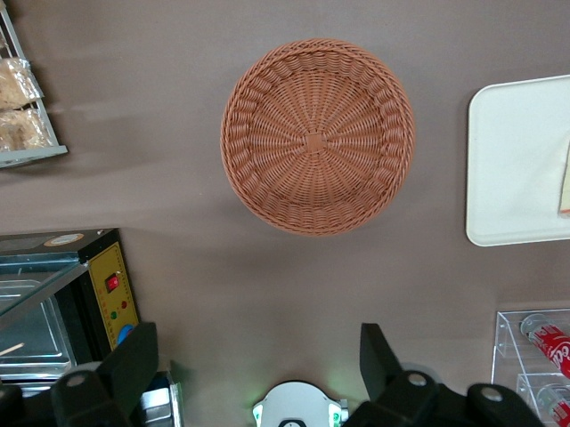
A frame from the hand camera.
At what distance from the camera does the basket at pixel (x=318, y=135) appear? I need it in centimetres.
Approximately 55.8 centimetres.

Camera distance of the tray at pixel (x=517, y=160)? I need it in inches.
Close to 21.9 inches.

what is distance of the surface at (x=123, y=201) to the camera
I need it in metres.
Maybe 0.632 metres.

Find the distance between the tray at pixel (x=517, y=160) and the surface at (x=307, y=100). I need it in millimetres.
My estimate is 353 millimetres.

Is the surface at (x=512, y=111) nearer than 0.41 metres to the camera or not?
no

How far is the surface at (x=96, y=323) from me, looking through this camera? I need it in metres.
About 0.568 metres from the camera.

